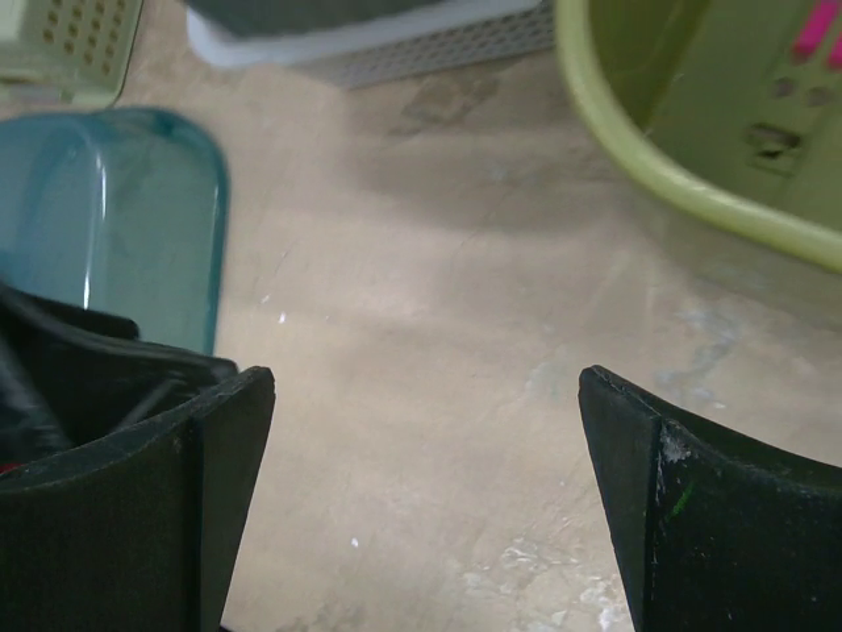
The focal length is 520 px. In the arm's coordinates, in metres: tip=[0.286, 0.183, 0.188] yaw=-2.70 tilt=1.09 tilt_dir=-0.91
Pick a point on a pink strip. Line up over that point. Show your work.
Pink strip: pixel (817, 33)
Where the gripper would land: (538, 389)
Error right in the image ≈ 0.151 m
Error up in the image ≈ 0.173 m
Image right, in the arm's axes = (cos(yaw), sin(yaw)) = (cos(-2.70), sin(-2.70)) = (-0.904, -0.427)
Image up, in the arm's axes = (-sin(yaw), cos(yaw)) = (0.427, -0.904)
Move = error right * image right + error up * image up = 0.151 * (-0.904, -0.427) + 0.173 * (0.427, -0.904) = (-0.063, -0.221) m
Target = tip + move = (0.286, 0.183) + (-0.063, -0.221) = (0.223, -0.038) m
Length of the move = sqrt((-0.063)^2 + (-0.221)^2) = 0.230 m
Already lined up (within 0.02 m)? 0.230 >= 0.02, so no
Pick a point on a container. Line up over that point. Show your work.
Container: pixel (720, 124)
Where the gripper would land: (538, 389)
Error right in the image ≈ 0.105 m
Error up in the image ≈ 0.135 m
Image right, in the arm's axes = (cos(yaw), sin(yaw)) = (cos(-2.70), sin(-2.70)) = (-0.904, -0.427)
Image up, in the arm's axes = (-sin(yaw), cos(yaw)) = (0.427, -0.904)
Move = error right * image right + error up * image up = 0.105 * (-0.904, -0.427) + 0.135 * (0.427, -0.904) = (-0.037, -0.167) m
Target = tip + move = (0.286, 0.183) + (-0.037, -0.167) = (0.249, 0.016) m
Length of the move = sqrt((-0.037)^2 + (-0.167)^2) = 0.171 m
Already lined up (within 0.02 m)? 0.171 >= 0.02, so no
